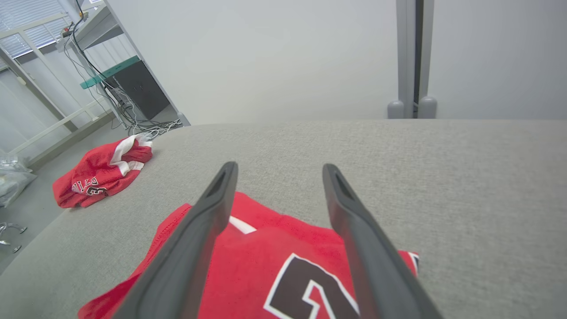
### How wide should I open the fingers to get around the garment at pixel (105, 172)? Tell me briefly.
The garment at pixel (105, 172) is roughly 0.091 metres across.

